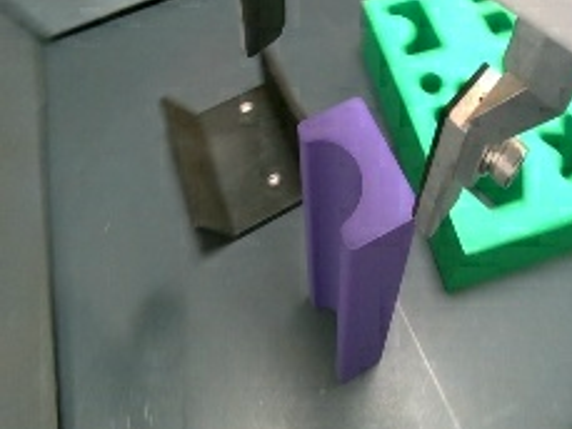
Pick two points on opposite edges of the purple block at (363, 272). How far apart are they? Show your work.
Actual size: about 15.0 cm
Opposite edges: (351, 101), (371, 365)
Apparent size = sqrt((371 - 351)^2 + (365 - 101)^2) = 265 px
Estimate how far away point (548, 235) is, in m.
0.287
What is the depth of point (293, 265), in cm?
32.5
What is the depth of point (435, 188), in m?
0.121
